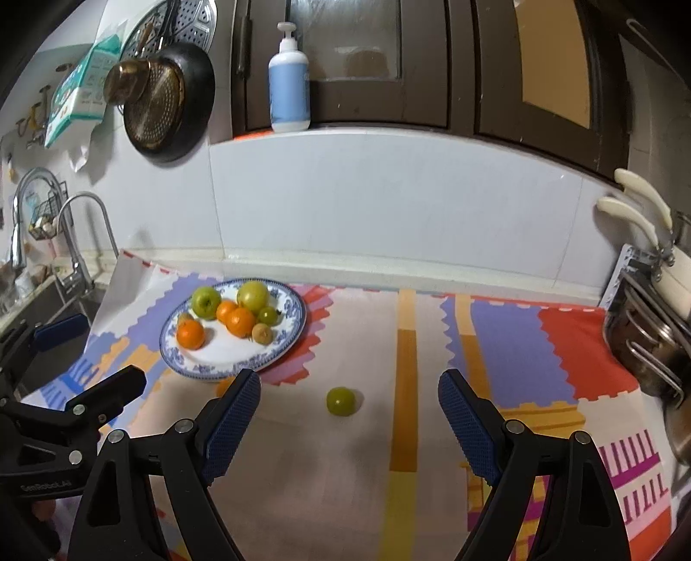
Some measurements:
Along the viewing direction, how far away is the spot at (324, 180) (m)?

0.346 meters

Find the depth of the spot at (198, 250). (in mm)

445 millimeters

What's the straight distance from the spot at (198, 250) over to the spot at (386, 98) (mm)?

423 millimeters

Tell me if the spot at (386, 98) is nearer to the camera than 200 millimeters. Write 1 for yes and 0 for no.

0

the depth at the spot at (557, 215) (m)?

0.299 meters

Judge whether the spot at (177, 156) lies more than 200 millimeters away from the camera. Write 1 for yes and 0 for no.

1

